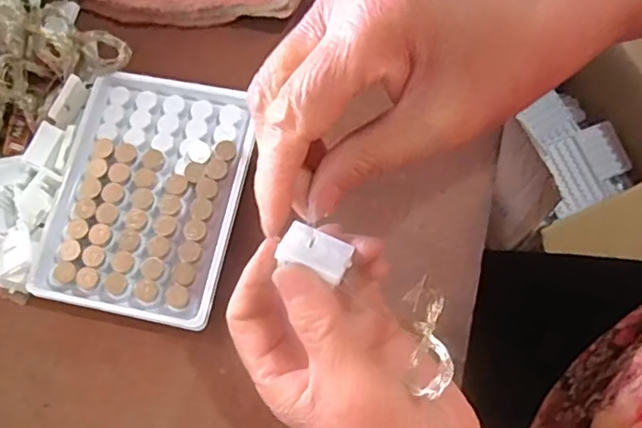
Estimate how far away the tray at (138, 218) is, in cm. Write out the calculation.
Endpoints: (174, 80), (114, 315)
True span ≈ 12.6 cm
Span in the image = √((174 - 114)² + (315 - 80)²) = 243 px
Focal length ≈ 590 px
Depth = focal length · true span / span in the image = 590 · 12.6 / 243 = 30.6 cm
